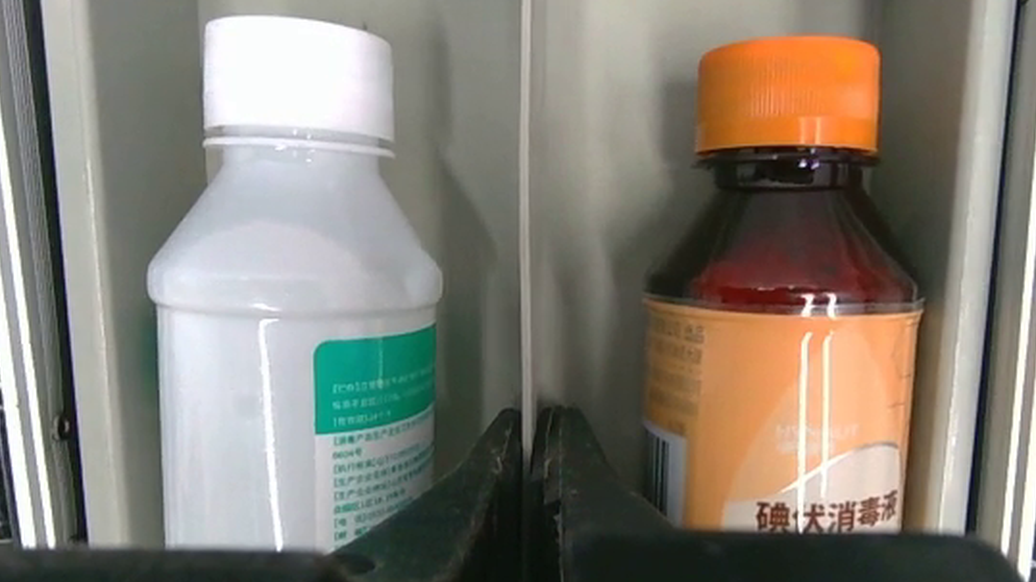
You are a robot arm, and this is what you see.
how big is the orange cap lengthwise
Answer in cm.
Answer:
3cm.
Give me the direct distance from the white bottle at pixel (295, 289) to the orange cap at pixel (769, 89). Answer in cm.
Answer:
7cm.
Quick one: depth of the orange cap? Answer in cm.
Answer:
11cm.
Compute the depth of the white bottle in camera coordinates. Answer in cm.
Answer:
11cm.
